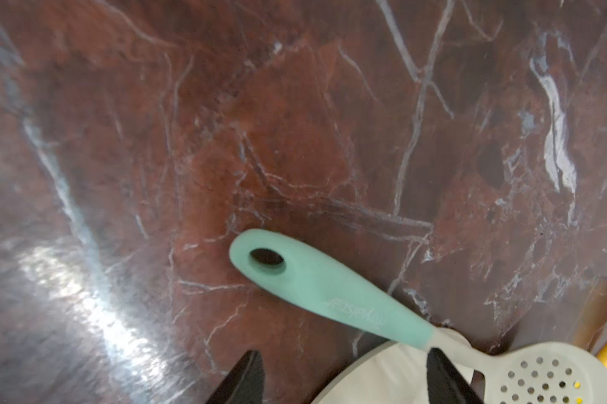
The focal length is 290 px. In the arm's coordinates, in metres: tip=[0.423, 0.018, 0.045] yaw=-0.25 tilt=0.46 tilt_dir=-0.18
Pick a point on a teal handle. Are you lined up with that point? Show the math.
Teal handle: pixel (315, 282)
Spot straight below the gripper: (319, 311)
Error right in the image ≈ -0.002 m
Error up in the image ≈ 0.015 m
Image right, in the arm's axes = (cos(yaw), sin(yaw)) = (cos(-0.25), sin(-0.25)) = (0.969, -0.247)
Image up, in the arm's axes = (-sin(yaw), cos(yaw)) = (0.247, 0.969)
Move = error right · image right + error up · image up = -0.002 · (0.969, -0.247) + 0.015 · (0.247, 0.969) = (0.002, 0.015) m
Target = tip + move = (0.423, 0.018) + (0.002, 0.015) = (0.425, 0.033) m
Length of the move = √(0.002² + 0.015²) = 0.015 m
Lined up (within 0.02 m)? 0.015 < 0.02, so yes
